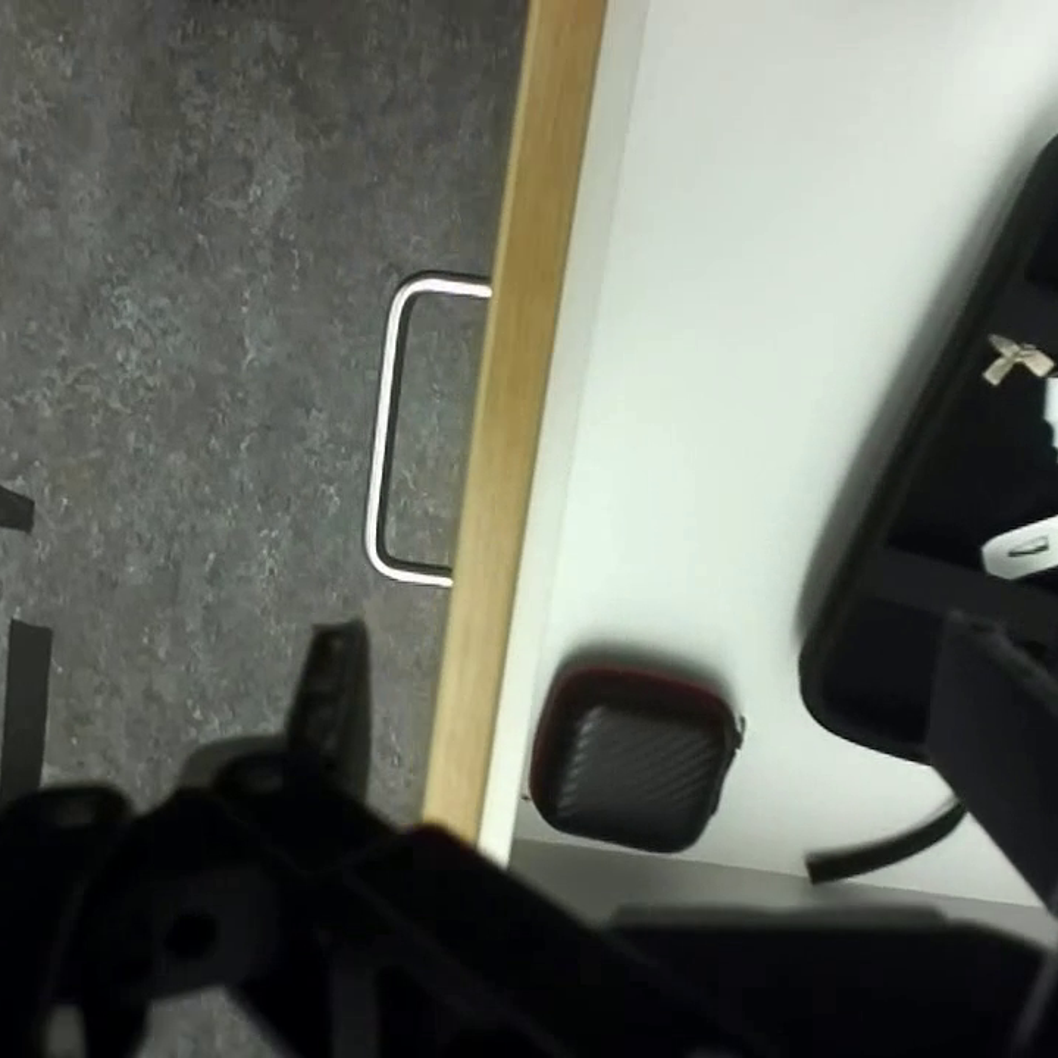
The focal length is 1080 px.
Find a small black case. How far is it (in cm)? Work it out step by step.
Pixel: (635, 757)
Edges: (614, 844), (653, 672)
Apparent size = sqrt((653 - 614)**2 + (844 - 672)**2) = 176 px
Actual size ~ 7.3 cm
Distance = focal length * actual size / apparent size = 1080 * 7.3 / 176 = 44.8 cm
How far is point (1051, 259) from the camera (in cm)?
36.4
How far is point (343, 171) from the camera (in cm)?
106.0
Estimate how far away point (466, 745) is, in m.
0.328
